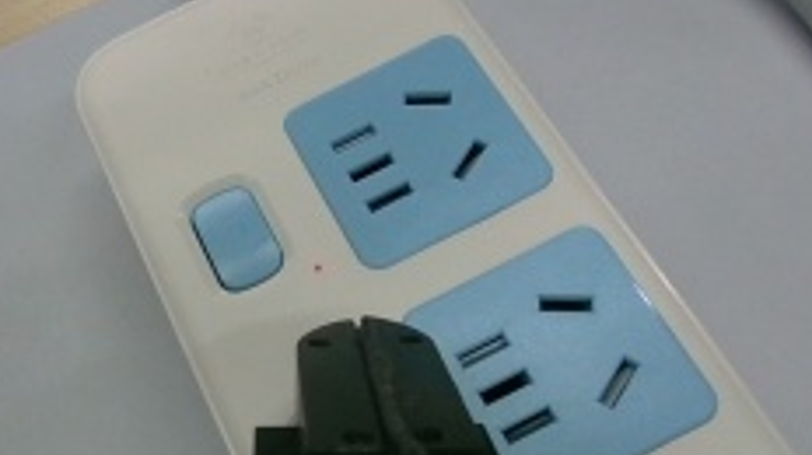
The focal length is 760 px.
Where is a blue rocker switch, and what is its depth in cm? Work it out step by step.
Location: (243, 250)
Endpoints: (206, 254), (266, 224)
Size in pixels = sqrt((266 - 206)^2 + (254 - 224)^2) = 67 px
Actual size: about 1.1 cm
Distance = focal length * actual size / size in pixels = 760 * 1.1 / 67 = 12.5 cm
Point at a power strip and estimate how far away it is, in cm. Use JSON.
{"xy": [351, 183], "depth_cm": 12.5}
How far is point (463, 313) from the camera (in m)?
0.115
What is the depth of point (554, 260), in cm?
11.5
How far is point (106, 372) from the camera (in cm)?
15.3
